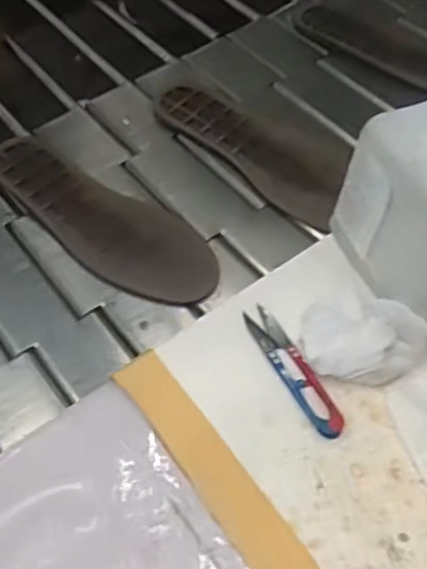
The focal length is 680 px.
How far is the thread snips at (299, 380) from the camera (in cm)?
44.9
